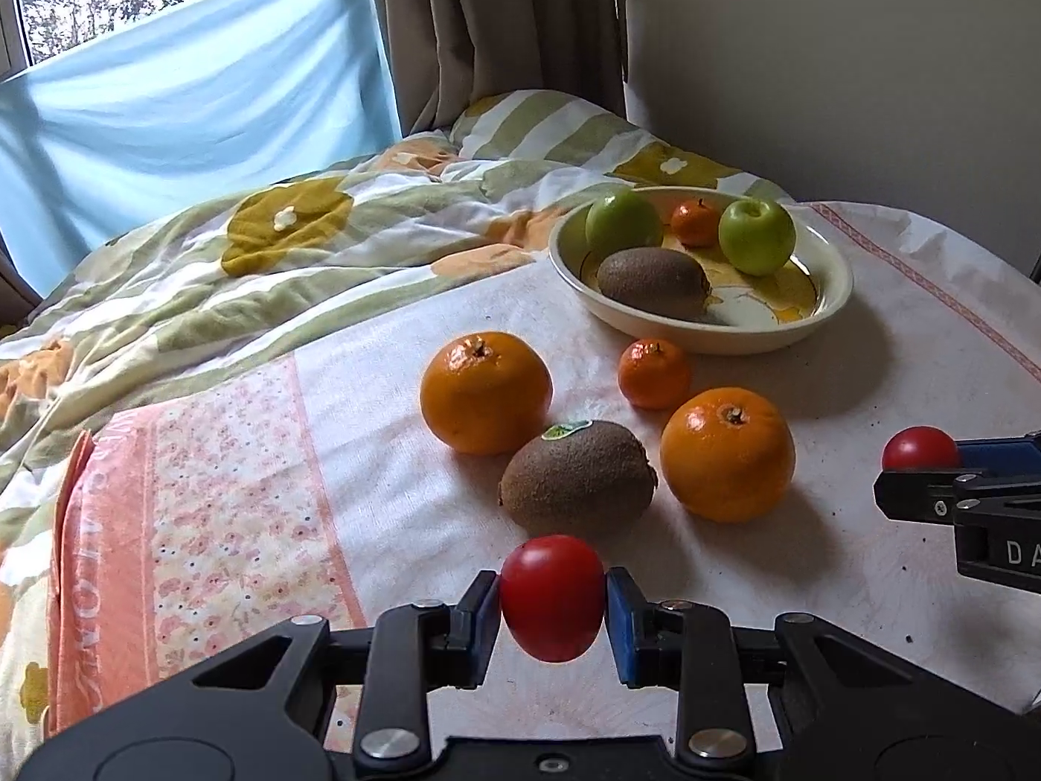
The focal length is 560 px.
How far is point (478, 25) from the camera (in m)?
0.936
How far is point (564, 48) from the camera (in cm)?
116.0
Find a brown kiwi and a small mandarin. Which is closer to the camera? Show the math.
Brown kiwi: at (578, 476), depth ≈ 21.3 cm
Small mandarin: at (654, 374), depth ≈ 26.5 cm
Depths: 21.3 < 26.5
Closer: brown kiwi
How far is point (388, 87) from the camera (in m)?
1.161
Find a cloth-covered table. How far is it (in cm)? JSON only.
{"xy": [898, 359], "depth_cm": 30.5}
